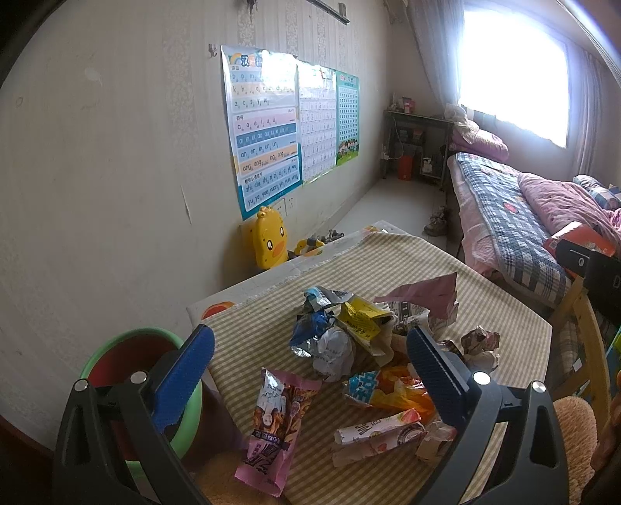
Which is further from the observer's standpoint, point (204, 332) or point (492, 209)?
point (492, 209)

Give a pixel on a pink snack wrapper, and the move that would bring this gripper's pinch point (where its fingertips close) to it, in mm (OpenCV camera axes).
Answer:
[278, 424], offset (-33, 134, 74)

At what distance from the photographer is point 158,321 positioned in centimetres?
55.8

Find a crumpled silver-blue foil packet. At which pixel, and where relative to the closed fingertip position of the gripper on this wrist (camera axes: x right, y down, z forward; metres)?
(314,334), offset (0.006, 0.053, 0.149)

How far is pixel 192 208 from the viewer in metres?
0.579

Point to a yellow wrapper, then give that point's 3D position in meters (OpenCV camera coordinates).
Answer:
(363, 321), at (0.064, 0.073, 0.280)

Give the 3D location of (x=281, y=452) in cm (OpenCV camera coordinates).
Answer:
(-2.9, 19.2, 18.2)

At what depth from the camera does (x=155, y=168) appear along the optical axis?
1.438 feet

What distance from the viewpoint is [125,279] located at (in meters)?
0.442

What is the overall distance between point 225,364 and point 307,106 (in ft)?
3.309

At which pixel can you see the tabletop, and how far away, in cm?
(411,256), 50.1 cm

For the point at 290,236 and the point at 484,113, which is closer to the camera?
the point at 290,236

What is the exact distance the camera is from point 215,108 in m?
0.519

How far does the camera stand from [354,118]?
1351 millimetres

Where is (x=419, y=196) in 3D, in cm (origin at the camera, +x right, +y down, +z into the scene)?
(98.2, -58.6, 194.4)

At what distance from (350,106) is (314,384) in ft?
4.934

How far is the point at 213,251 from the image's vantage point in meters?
0.695

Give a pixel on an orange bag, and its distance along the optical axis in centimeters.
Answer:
(392,392), 22.7 centimeters

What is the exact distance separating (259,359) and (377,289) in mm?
242

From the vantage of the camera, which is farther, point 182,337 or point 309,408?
point 182,337

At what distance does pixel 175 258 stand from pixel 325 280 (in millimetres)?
412

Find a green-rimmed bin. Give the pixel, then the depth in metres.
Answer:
(140,346), 0.325 metres

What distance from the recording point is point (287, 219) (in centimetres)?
102.3
